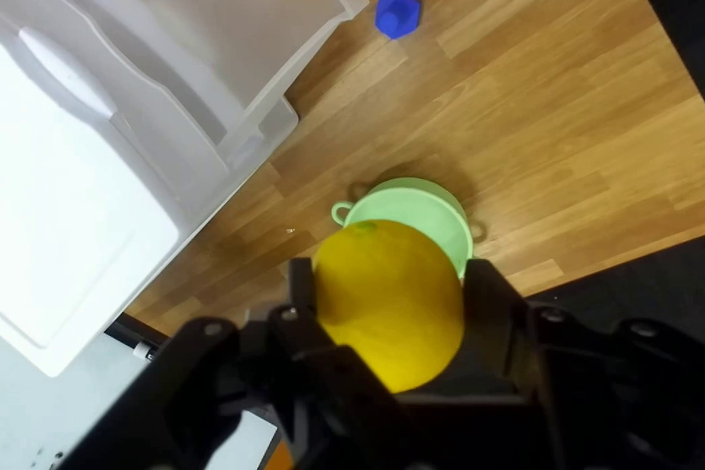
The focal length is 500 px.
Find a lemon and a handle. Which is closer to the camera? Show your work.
Lemon: at (387, 284), depth ≈ 16.1 cm
Handle: at (343, 204), depth ≈ 61.8 cm
Compare the depths: 16.1 < 61.8
Answer: lemon
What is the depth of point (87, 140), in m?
0.35
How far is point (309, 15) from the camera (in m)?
0.42
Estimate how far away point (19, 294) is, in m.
0.49
